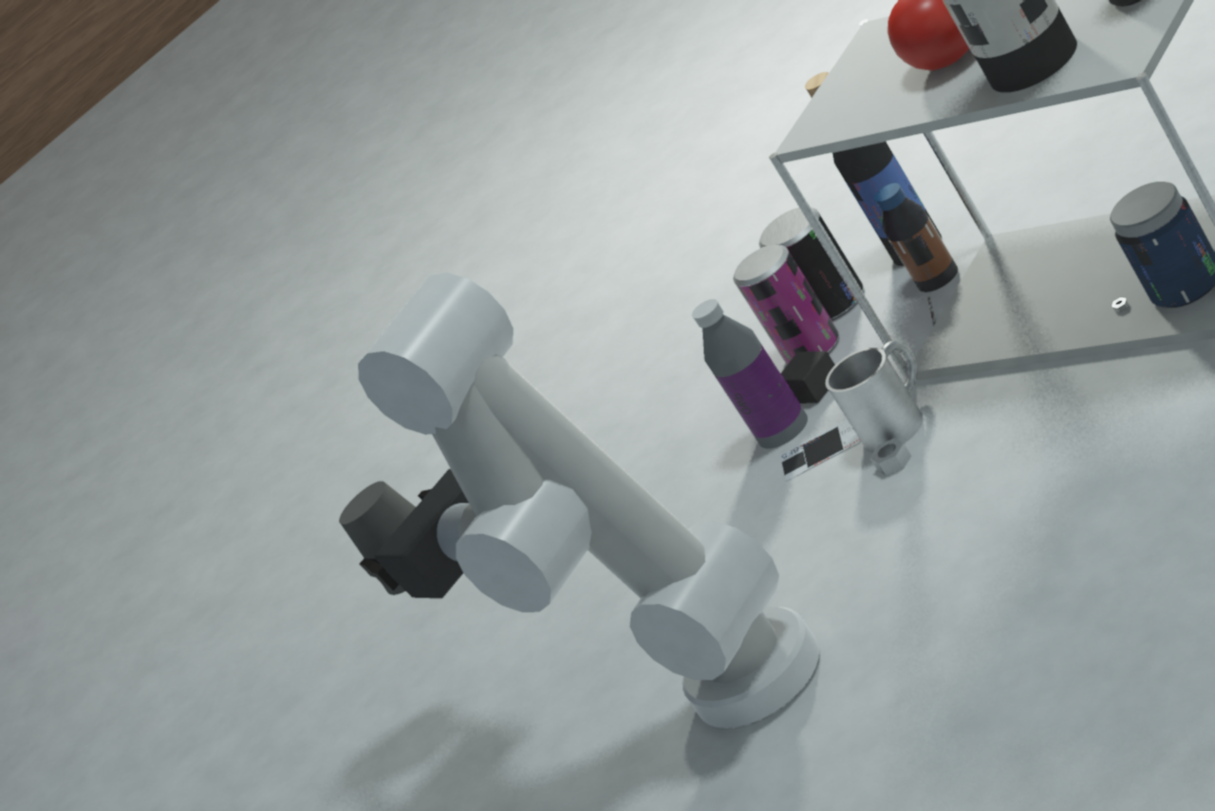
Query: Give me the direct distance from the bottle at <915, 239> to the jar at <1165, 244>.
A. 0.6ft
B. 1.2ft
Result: B
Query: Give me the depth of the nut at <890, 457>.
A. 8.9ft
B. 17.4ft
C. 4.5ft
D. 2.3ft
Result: A
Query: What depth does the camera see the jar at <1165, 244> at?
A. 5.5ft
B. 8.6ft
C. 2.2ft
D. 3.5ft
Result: B
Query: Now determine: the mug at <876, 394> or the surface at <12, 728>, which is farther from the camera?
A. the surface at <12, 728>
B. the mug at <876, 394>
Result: A
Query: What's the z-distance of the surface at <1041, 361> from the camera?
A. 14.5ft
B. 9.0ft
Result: B
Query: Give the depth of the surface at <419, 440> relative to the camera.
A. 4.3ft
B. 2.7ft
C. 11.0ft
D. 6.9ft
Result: C
